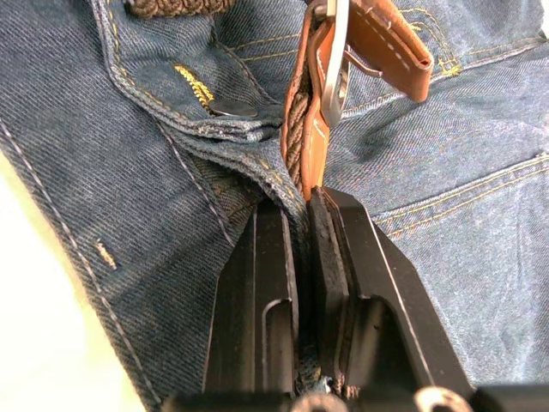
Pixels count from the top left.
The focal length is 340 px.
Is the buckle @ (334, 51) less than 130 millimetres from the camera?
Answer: Yes
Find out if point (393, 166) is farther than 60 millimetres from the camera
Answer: Yes
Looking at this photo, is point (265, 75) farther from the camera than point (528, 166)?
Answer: No
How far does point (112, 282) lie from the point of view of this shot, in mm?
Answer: About 93 millimetres
